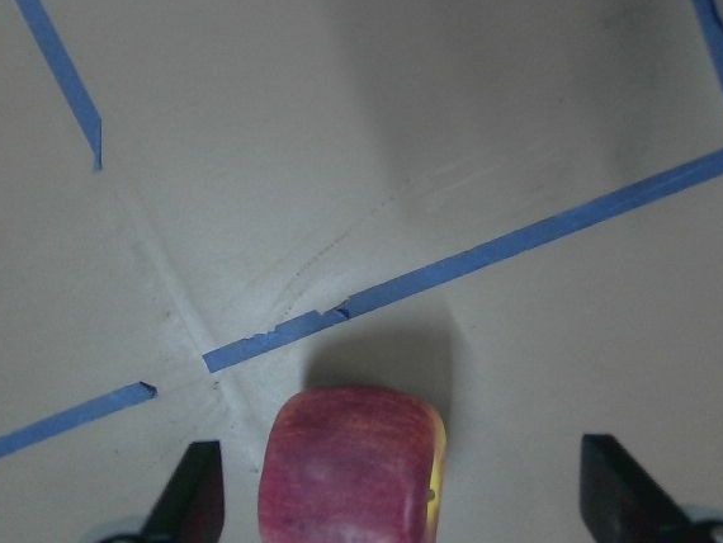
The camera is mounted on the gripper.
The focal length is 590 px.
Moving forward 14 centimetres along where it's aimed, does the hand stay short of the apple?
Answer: Nope
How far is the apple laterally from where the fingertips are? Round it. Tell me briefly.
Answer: Just about 1 centimetre to the left.
